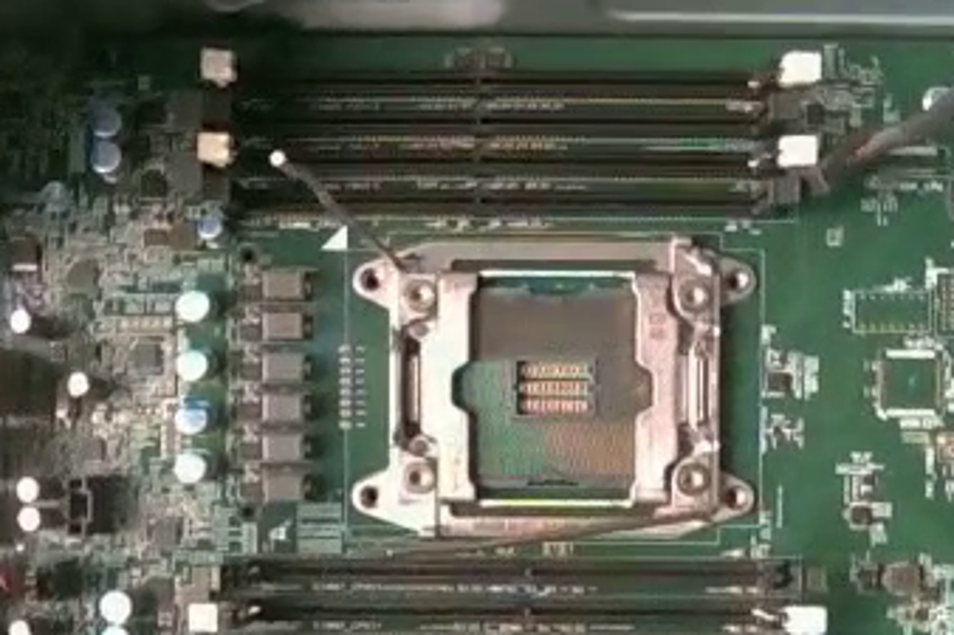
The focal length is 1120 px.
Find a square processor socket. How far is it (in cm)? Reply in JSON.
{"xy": [551, 373], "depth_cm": 28.6}
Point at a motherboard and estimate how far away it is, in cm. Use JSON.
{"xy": [484, 436], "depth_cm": 28.6}
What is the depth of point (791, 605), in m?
0.28
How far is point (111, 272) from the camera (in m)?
0.29
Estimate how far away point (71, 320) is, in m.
0.29
